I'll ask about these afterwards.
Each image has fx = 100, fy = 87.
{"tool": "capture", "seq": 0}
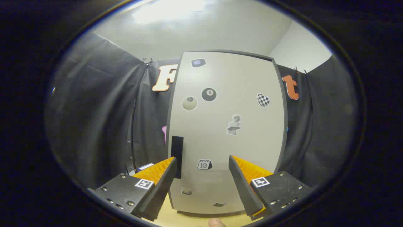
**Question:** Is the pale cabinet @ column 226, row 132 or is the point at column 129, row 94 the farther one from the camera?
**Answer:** Checking the pale cabinet @ column 226, row 132 against the point at column 129, row 94, the farther from the camera turns out to be the point at column 129, row 94.

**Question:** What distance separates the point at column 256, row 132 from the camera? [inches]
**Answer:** The range from the camera to the point at column 256, row 132 is 10.8 inches.

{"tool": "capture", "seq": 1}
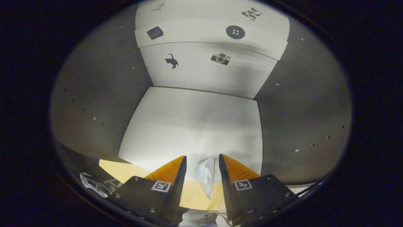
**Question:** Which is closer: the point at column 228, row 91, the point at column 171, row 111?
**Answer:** Between the point at column 228, row 91 and the point at column 171, row 111, the one closer to the camera is the point at column 171, row 111.

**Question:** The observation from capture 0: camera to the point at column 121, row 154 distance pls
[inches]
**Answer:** The point at column 121, row 154 appears at a camera distance of 24.7 inches.

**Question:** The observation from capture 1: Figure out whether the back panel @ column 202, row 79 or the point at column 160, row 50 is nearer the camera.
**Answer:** Between the point at column 160, row 50 and the back panel @ column 202, row 79, the lens is nearest to the point at column 160, row 50.

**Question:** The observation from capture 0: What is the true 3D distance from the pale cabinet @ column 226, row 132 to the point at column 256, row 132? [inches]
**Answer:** The actual distance between the pale cabinet @ column 226, row 132 and the point at column 256, row 132 is close to 3.5 inches.

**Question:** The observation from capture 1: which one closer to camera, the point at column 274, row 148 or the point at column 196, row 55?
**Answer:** Between the point at column 274, row 148 and the point at column 196, row 55, the lens is nearest to the point at column 274, row 148.

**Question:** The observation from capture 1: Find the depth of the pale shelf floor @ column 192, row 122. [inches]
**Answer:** From the lens, the pale shelf floor @ column 192, row 122 is about 9.3 inches away.

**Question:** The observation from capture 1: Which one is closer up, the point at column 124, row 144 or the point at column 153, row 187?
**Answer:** The nearer to the camera, of the point at column 124, row 144 and the point at column 153, row 187, is the point at column 153, row 187.

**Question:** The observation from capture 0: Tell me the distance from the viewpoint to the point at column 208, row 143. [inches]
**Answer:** The camera sees the point at column 208, row 143 at a depth of 11.0 inches.

